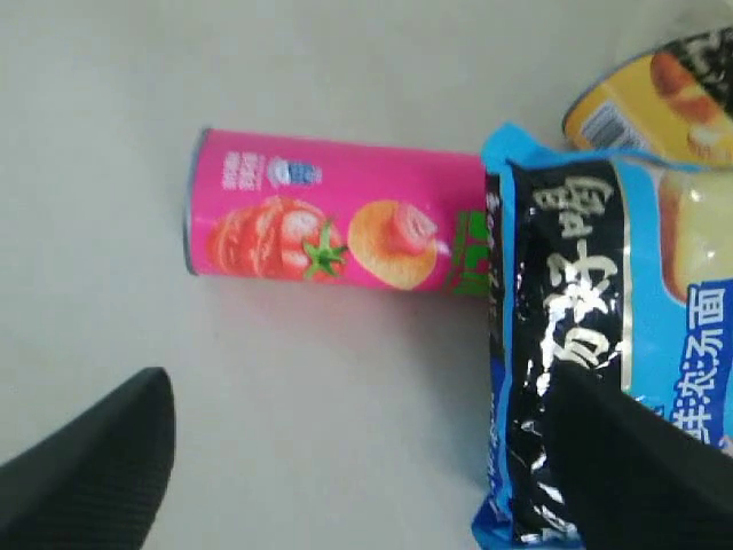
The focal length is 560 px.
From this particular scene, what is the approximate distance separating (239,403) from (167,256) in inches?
3.16

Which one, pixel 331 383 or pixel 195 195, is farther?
pixel 331 383

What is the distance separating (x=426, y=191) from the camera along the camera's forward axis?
0.752 ft

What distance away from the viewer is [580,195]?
191 millimetres

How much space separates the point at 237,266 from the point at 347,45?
19.1cm

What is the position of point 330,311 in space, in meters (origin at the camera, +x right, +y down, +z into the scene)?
(-0.016, 0.028, 0.270)

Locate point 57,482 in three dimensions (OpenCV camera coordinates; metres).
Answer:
(-0.041, 0.031, 0.075)

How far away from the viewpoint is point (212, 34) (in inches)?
13.63

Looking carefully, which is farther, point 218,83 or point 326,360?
point 218,83

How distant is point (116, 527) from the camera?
93 millimetres

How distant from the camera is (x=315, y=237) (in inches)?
8.83

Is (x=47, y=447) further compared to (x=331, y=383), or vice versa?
(x=331, y=383)

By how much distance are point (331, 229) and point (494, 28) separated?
239 millimetres

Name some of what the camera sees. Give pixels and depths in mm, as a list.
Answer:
- pink chip tube (332, 224): 224 mm
- blue chip bag (606, 344): 198 mm
- table (344, 379): 255 mm
- yellow tube (660, 99): 280 mm

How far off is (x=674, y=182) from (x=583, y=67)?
0.703 feet

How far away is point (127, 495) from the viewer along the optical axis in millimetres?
97

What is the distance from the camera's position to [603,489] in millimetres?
96

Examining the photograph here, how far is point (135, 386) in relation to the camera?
4.03 inches
